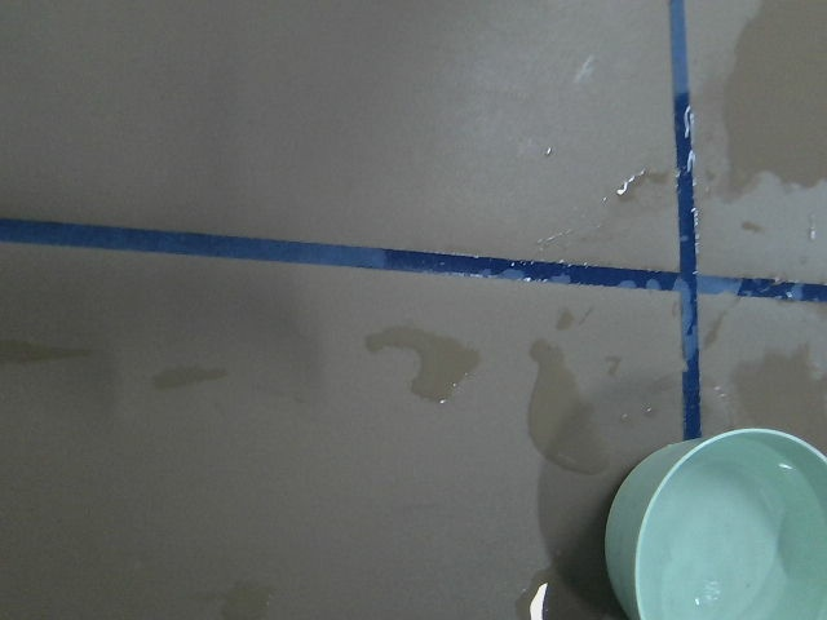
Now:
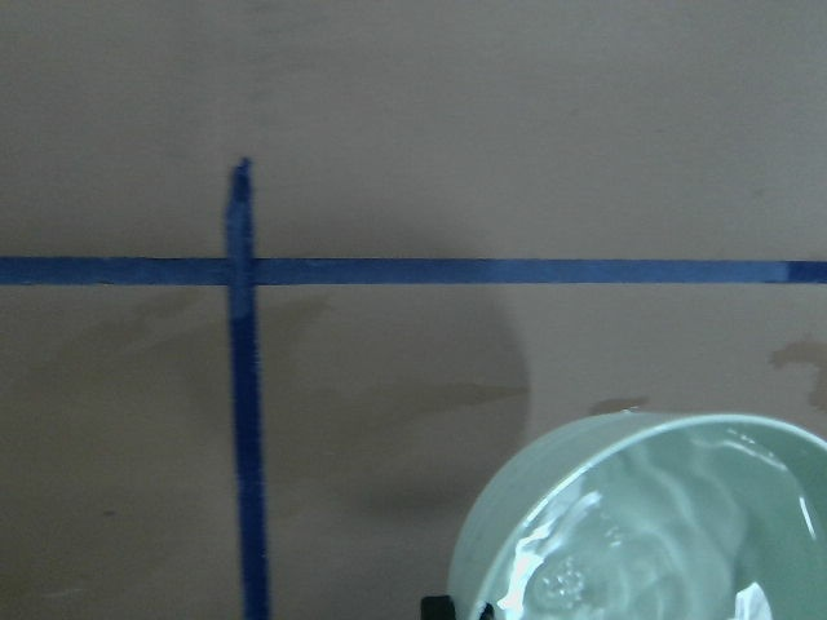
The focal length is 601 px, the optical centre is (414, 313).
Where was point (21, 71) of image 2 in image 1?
out of view
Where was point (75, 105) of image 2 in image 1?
out of view
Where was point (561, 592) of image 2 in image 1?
out of view
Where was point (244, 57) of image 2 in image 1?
out of view
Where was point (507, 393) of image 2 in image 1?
[48, 348]
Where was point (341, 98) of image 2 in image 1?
out of view
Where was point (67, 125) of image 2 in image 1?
out of view
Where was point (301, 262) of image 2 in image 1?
out of view
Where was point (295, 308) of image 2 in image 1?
out of view
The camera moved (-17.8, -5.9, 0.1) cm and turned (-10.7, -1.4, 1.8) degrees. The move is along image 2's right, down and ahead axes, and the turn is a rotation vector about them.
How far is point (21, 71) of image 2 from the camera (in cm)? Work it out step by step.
In image 1: out of view, so can't triangulate
Depth ~ 19.9 cm
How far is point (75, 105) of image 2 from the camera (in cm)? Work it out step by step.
In image 1: out of view, so can't triangulate
Depth ~ 20.3 cm
